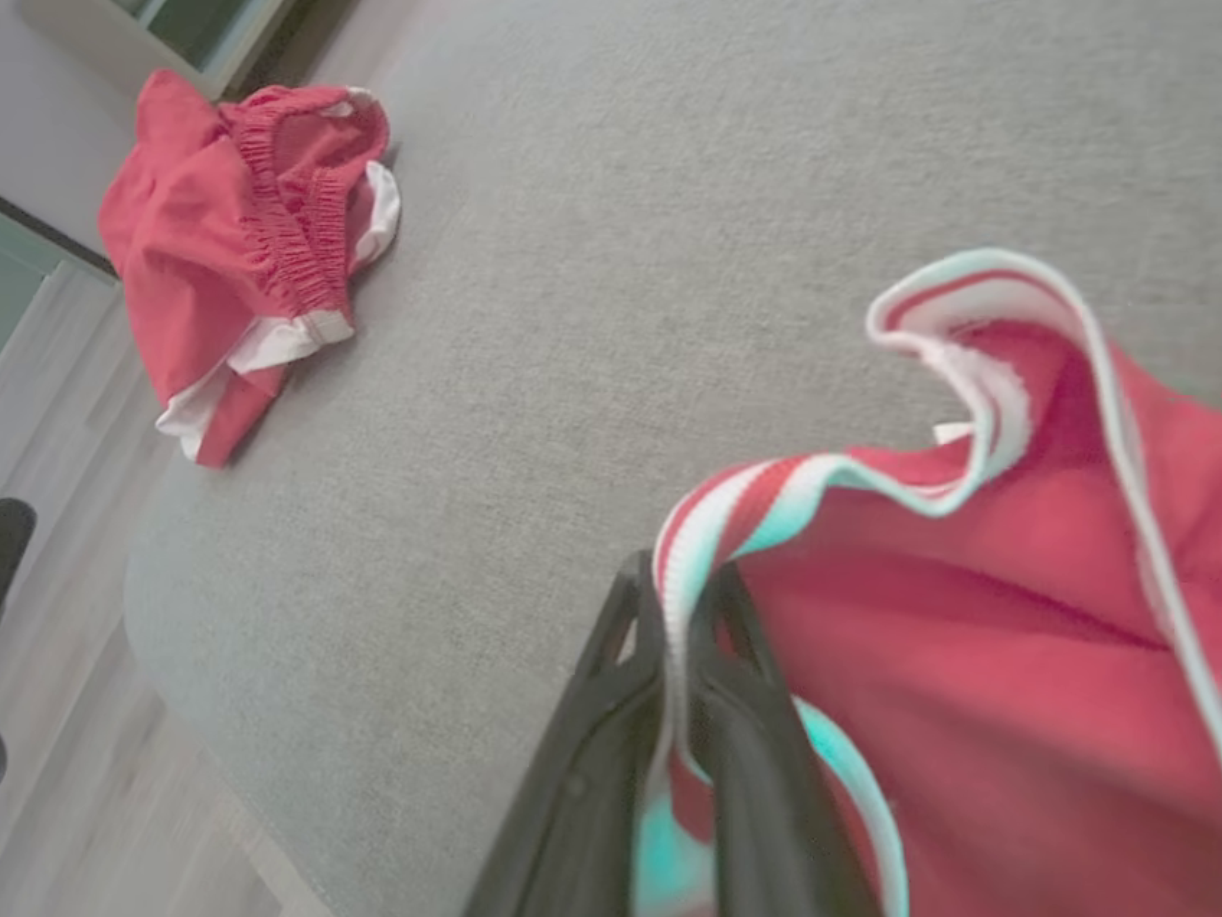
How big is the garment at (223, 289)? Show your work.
Real size ≈ 19.0 cm
Edge pixels: (173, 435), (293, 90)
Size in pixels = sqrt((293 - 173)^2 + (435 - 90)^2) = 365 px
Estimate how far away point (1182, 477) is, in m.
0.117
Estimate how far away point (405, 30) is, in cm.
153.3
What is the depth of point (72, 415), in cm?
165.3
